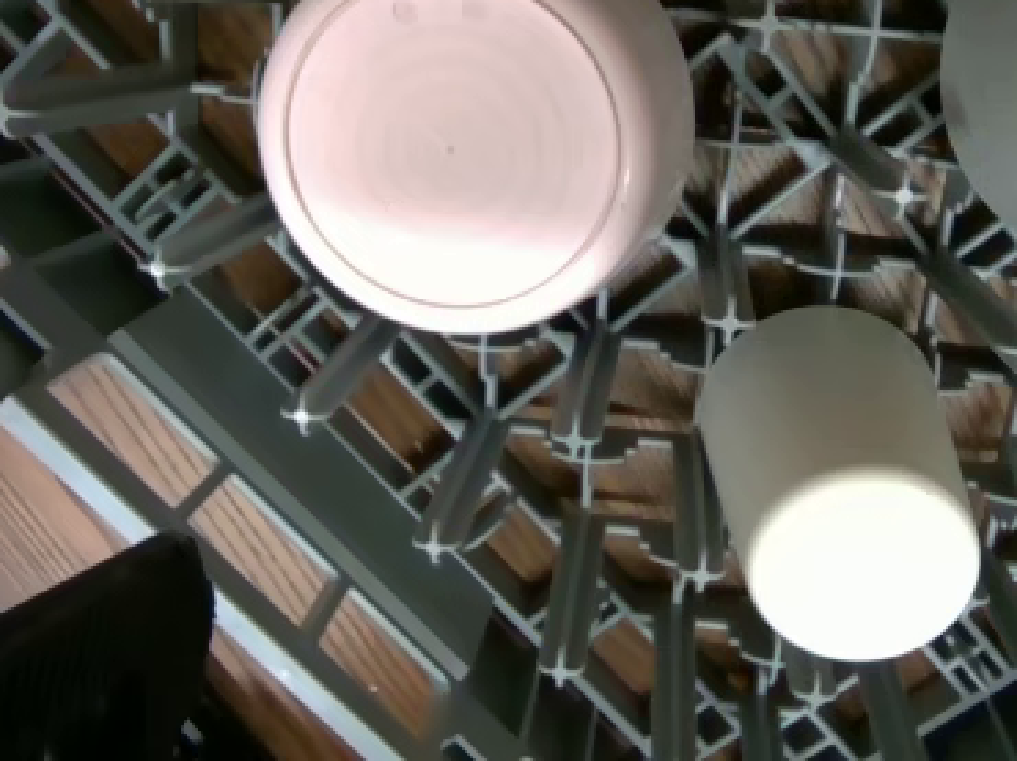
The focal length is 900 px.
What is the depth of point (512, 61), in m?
0.204
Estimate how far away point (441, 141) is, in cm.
21.0
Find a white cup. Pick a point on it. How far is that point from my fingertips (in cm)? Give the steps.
Where the fingertips would meet: pixel (630, 585), depth ~ 9.5 cm
White cup: pixel (831, 449), depth ~ 21.6 cm
Ahead = object depth - fingertip depth = 21.6 - 9.5 = 12.1 cm
Right of the fingertips ~ 4.7 cm
Down from the fingertips ~ 1.0 cm
Distance = sqrt(ahead**2 + right**2 + down**2) = sqrt(12.1**2 + 4.7**2 + 1.0**2) = 13.0 cm
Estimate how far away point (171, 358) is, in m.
0.286
